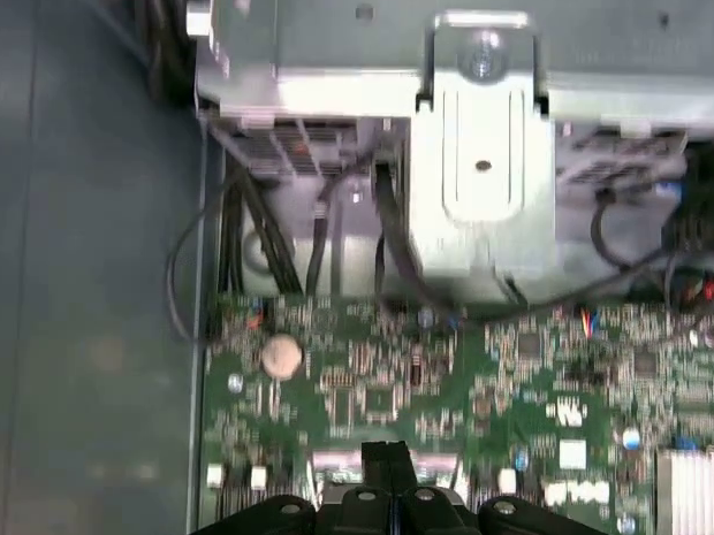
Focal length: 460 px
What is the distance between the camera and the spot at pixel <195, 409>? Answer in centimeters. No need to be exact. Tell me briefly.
Approximately 22 cm.
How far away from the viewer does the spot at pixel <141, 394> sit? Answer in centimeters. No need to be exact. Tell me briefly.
Depth: 17 cm.
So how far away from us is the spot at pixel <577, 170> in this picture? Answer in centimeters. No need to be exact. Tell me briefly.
Somewhere near 21 cm.
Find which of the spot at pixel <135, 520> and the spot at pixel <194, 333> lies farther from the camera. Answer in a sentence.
That's the spot at pixel <194, 333>.
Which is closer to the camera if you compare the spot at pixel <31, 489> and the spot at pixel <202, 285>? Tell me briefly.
Should be the spot at pixel <31, 489>.
